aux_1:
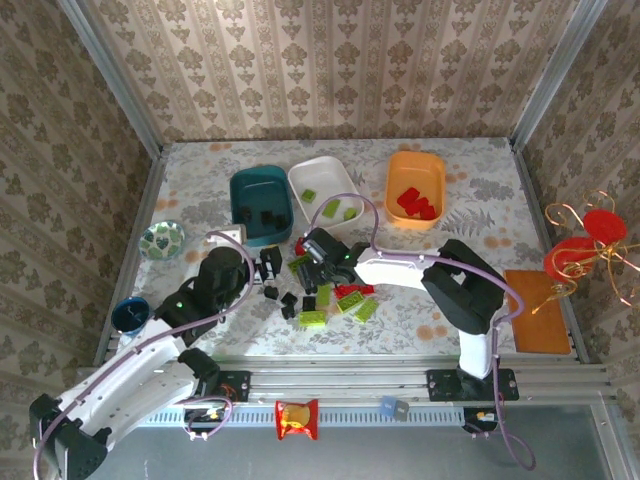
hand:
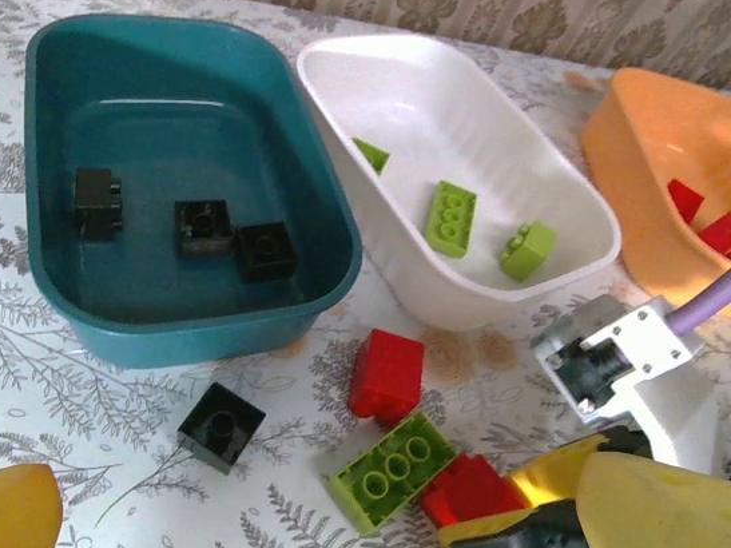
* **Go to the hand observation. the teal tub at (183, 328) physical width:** 0.164 metres
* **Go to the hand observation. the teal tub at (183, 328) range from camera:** 0.229 metres
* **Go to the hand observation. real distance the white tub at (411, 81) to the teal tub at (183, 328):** 0.330 metres
